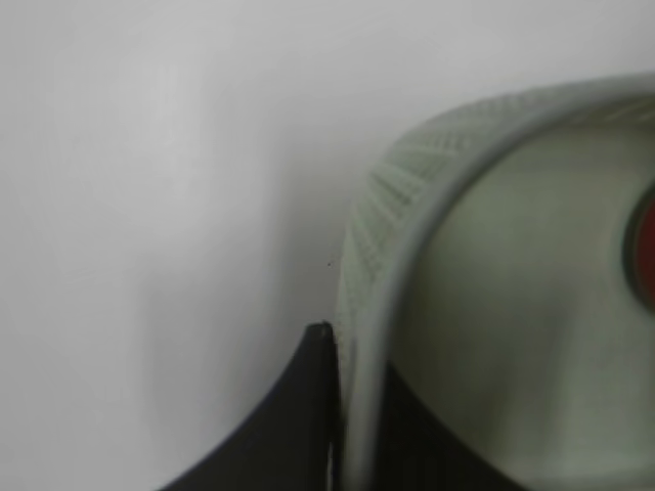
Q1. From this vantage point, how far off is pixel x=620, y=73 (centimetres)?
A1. 19.0 cm.

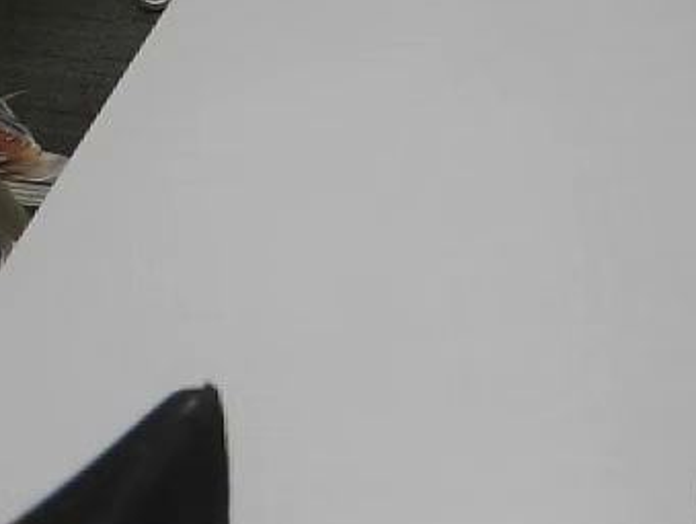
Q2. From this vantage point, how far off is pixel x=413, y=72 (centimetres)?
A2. 51.2 cm.

